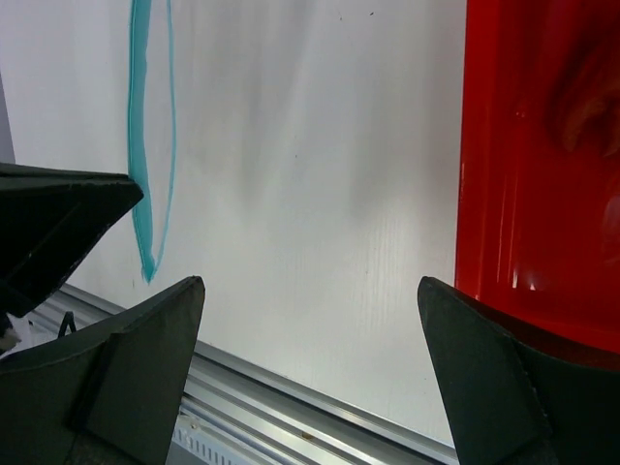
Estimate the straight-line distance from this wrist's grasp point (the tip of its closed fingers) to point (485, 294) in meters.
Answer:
0.097

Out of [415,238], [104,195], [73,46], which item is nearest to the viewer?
[104,195]

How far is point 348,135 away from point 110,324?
0.231 m

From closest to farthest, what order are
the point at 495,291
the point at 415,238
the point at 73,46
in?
the point at 495,291
the point at 415,238
the point at 73,46

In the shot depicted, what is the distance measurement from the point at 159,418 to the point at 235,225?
0.271m

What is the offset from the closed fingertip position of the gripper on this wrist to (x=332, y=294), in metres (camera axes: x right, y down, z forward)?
(0.018, 0.031, 0.177)

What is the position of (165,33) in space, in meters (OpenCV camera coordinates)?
(-0.146, -0.200, 0.370)

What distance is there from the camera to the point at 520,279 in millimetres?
243

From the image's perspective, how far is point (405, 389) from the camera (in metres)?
0.307

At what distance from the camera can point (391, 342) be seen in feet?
1.002

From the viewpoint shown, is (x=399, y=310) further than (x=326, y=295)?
No

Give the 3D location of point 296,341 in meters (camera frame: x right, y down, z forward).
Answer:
(-0.016, 0.099, 0.358)

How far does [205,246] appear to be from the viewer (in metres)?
0.399

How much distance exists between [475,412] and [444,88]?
21.1cm

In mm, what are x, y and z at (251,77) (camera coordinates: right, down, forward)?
(-54, -138, 326)

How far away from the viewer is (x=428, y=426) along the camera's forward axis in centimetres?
30.4

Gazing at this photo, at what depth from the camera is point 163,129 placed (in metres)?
0.398

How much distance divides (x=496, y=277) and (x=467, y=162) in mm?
95

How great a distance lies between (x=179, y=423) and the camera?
0.490 meters

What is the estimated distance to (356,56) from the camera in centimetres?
27.4

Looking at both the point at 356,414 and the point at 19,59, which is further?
the point at 19,59

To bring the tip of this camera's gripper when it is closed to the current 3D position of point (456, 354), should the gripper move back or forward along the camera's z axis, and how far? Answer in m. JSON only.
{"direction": "back", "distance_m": 0.038}

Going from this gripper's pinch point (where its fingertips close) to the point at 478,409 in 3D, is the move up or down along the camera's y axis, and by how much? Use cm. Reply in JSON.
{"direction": "down", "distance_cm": 2.5}

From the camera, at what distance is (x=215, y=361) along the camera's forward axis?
1.420ft

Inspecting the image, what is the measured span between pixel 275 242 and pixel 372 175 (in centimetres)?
11.3

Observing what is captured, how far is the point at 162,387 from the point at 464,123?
16.2 centimetres

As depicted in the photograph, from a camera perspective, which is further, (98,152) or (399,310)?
(98,152)
